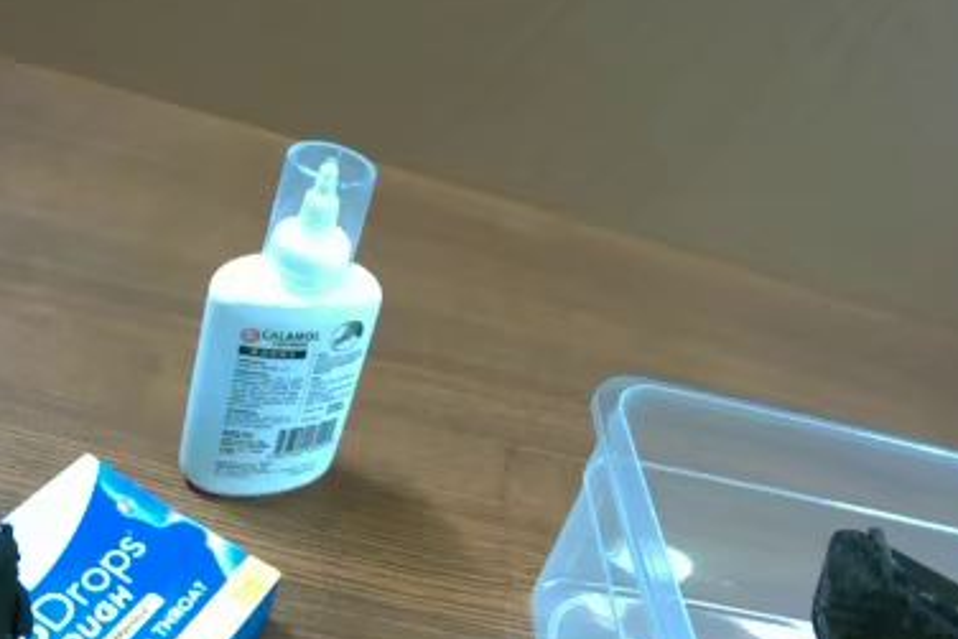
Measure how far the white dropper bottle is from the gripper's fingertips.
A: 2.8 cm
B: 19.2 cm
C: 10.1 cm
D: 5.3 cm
B

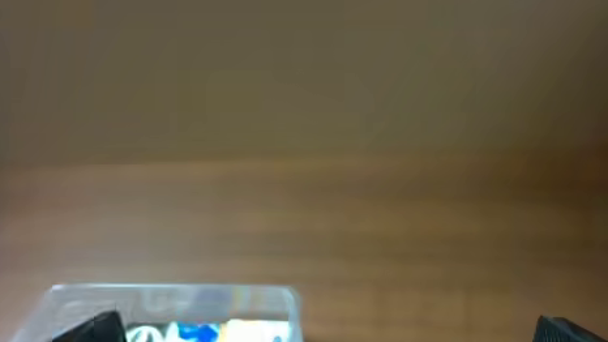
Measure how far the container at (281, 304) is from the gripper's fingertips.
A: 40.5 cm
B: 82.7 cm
A

